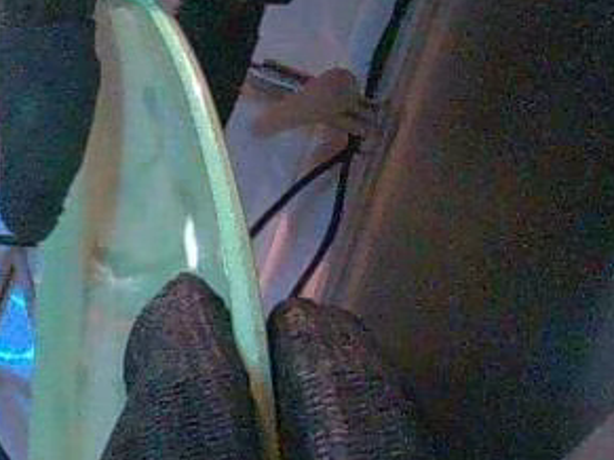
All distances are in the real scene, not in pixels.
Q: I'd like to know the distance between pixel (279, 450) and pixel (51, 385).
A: ~144 mm
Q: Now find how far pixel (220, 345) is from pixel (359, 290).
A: I get 420 mm.
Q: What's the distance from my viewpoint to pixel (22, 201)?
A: Maybe 199 mm.
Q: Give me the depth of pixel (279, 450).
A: Roughly 76 mm.
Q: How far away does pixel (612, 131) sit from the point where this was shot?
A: The depth is 536 mm.
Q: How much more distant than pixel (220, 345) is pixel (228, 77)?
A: Around 147 mm deeper.
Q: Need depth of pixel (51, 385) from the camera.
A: It's roughly 205 mm from the lens.
